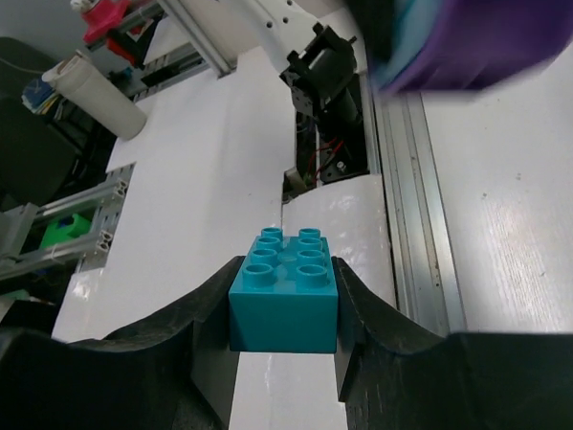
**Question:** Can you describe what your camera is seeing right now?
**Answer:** My dark gripper holds a teal toy brick over a white tabletop with a metal rail, with part of a white robot arm, a blurry purple object and some clutter in the background.

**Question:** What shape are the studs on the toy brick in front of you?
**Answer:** Short, round cylinders

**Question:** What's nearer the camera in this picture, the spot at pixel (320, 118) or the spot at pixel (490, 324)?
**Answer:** The spot at pixel (490, 324)

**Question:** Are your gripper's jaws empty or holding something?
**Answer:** They are holding something.

